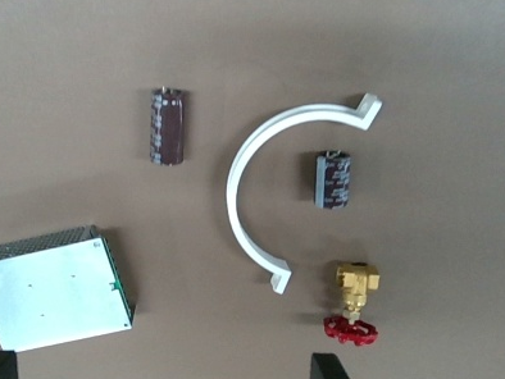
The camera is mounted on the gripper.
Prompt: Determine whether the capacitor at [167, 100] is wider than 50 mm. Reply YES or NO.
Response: NO

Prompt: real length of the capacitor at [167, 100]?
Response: 63 mm

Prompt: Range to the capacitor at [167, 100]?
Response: 410 mm

